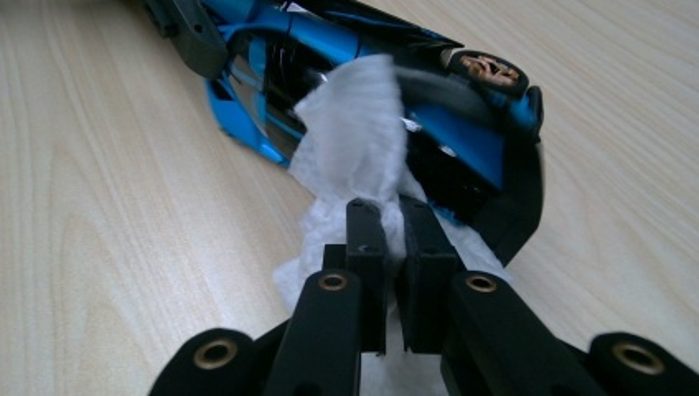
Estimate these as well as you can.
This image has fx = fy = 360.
### Tell me the distance from the viewpoint to the white wipe located at (355,149).
9.7 centimetres

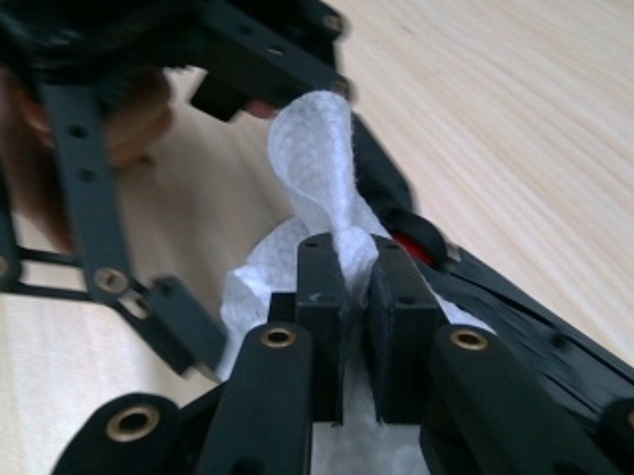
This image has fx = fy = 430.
### Tell me the distance from the viewpoint to point (631,343).
15.0 centimetres

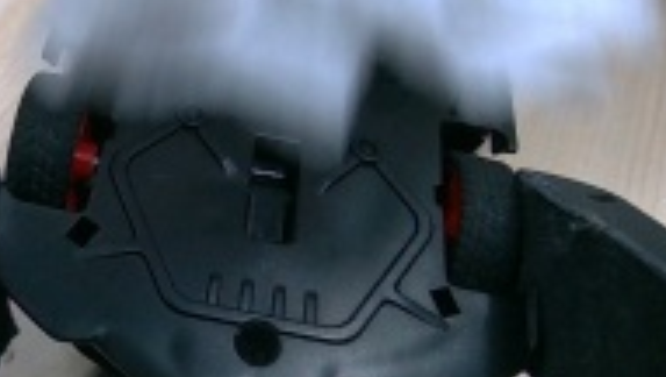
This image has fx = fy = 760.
### Tell me the distance from the viewpoint to the toy car located at (259,308).
7.8 centimetres

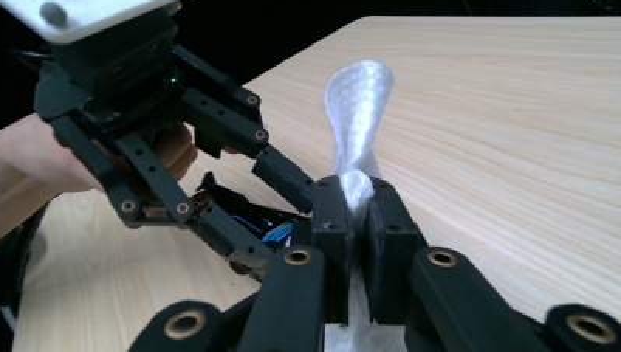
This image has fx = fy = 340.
### Tell me the distance from the viewpoint to the white wet wipe located at (360,109).
12.4 centimetres

